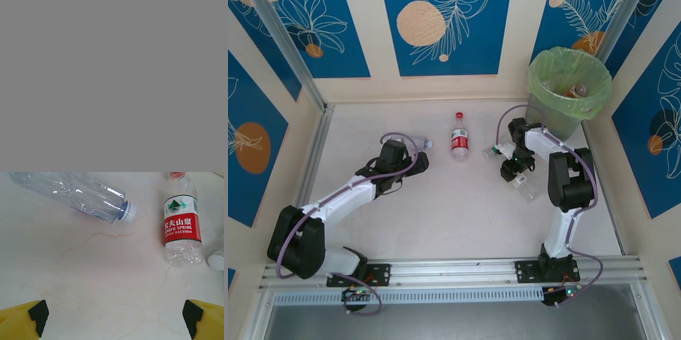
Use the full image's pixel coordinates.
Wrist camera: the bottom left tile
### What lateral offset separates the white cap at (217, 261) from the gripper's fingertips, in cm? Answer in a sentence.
The TCP must translate sideways to align with the white cap at (217, 261), by 22.2cm to the right.

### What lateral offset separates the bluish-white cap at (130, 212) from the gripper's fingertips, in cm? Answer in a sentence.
The TCP must translate sideways to align with the bluish-white cap at (130, 212), by 2.6cm to the right.

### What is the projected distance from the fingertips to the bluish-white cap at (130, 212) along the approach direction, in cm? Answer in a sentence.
The approach depth from the fingertips to the bluish-white cap at (130, 212) is about 15.7cm.

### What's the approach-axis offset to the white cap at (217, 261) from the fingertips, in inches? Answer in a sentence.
Depth-wise, along the approach, the white cap at (217, 261) lies in front of the fingers by 7.4in.

